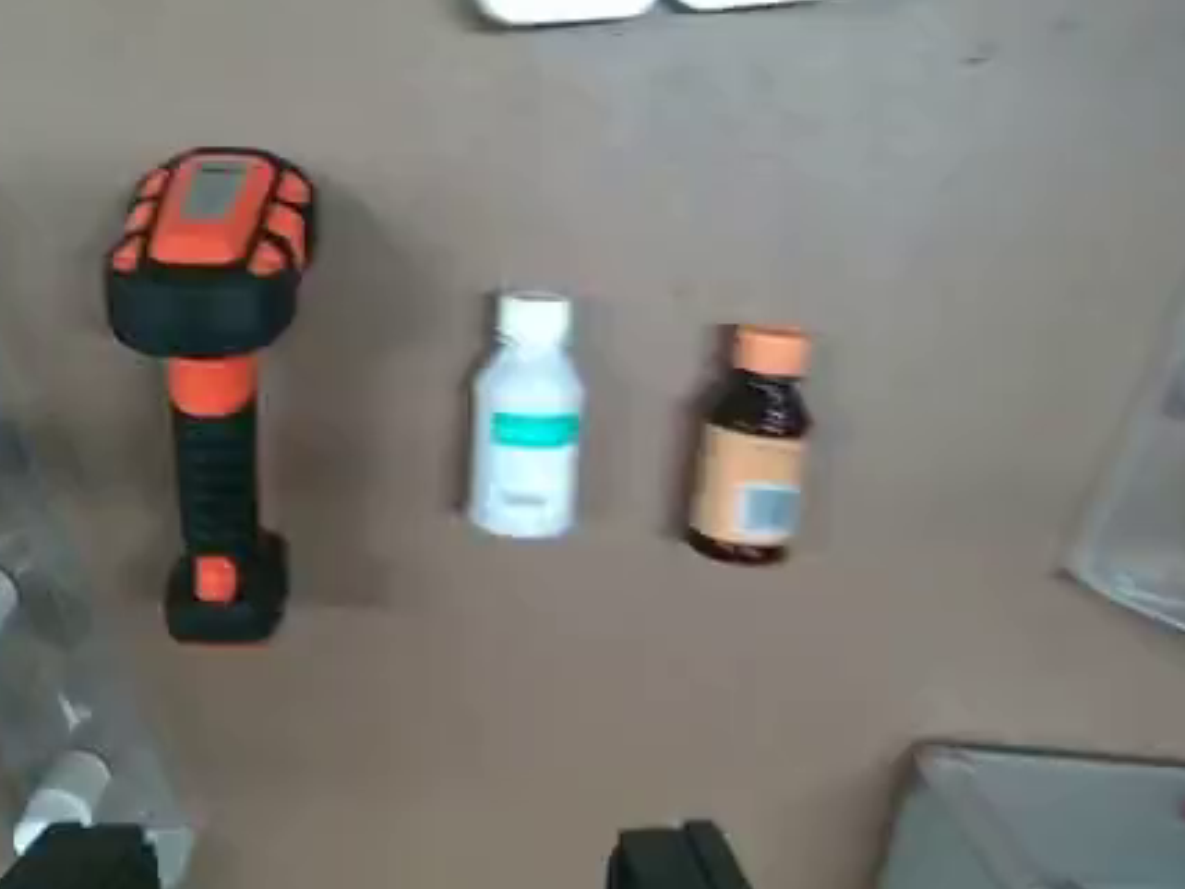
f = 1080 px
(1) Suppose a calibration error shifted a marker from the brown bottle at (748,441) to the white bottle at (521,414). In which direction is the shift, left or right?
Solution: Left.
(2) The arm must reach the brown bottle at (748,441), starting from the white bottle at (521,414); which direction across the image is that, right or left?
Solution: Right.
